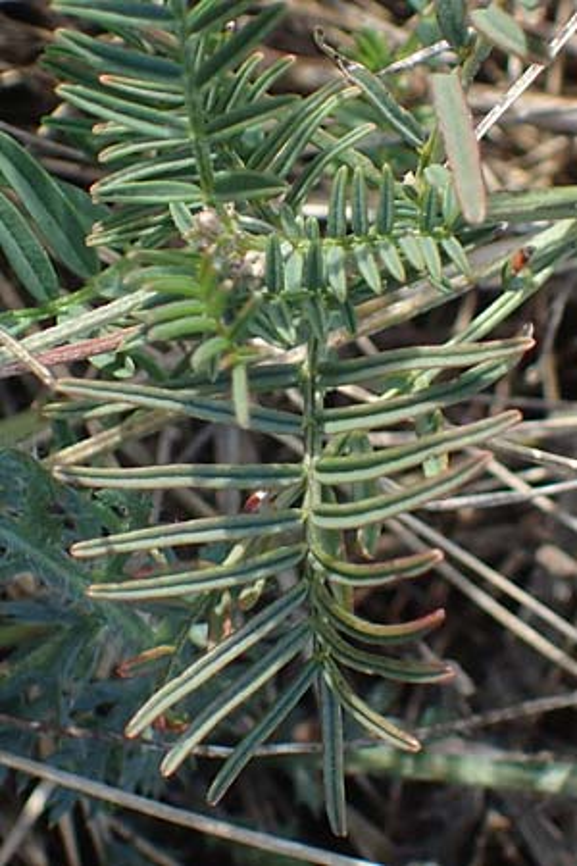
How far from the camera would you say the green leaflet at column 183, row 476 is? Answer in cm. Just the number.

18.9

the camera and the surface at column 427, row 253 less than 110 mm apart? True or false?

false

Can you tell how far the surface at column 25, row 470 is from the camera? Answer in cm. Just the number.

21.5

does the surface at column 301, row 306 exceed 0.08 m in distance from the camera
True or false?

true

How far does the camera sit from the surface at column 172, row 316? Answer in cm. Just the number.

18.3

